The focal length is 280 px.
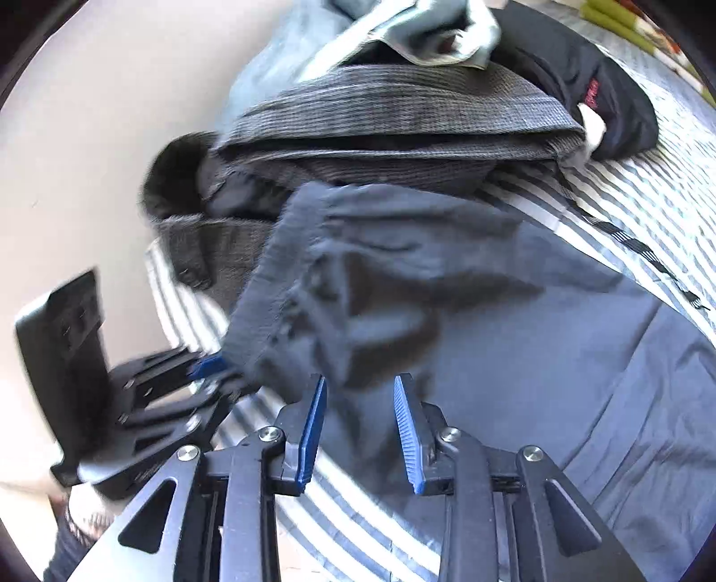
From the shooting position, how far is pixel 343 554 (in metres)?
0.136

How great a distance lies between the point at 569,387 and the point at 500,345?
0.049 meters

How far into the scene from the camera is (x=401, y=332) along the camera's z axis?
139 mm

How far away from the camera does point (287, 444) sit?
0.227 feet

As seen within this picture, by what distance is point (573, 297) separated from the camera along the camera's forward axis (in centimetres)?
12.7

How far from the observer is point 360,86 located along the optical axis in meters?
0.121

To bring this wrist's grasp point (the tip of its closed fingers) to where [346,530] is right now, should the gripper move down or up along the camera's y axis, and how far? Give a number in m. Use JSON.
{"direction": "down", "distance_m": 0.105}

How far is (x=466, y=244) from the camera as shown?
130 mm

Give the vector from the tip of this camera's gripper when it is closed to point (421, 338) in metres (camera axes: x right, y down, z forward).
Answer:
(0.030, -0.024, 0.012)

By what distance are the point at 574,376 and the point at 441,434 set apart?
102mm

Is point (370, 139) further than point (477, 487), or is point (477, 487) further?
point (370, 139)

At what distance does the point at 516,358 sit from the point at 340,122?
16.6 cm

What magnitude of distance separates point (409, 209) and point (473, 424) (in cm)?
11.3

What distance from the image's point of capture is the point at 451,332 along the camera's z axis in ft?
0.468

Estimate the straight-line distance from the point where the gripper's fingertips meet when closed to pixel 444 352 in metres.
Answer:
0.048

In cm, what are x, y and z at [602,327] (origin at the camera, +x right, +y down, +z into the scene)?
(13.4, 0.7, 11.3)

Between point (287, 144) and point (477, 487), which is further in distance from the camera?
point (287, 144)

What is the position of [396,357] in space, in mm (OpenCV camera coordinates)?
(18, 22, 141)

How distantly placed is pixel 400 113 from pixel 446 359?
14.3 cm

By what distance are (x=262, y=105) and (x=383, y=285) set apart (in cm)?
14.2

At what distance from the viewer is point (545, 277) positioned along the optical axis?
0.130 m

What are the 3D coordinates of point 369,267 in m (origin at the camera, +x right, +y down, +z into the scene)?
(0.004, -0.022, 0.132)

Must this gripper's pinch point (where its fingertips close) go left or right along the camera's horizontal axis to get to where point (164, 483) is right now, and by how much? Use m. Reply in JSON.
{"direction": "left", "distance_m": 0.051}

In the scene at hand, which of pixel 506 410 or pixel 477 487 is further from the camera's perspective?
pixel 506 410

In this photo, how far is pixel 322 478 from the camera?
0.160m
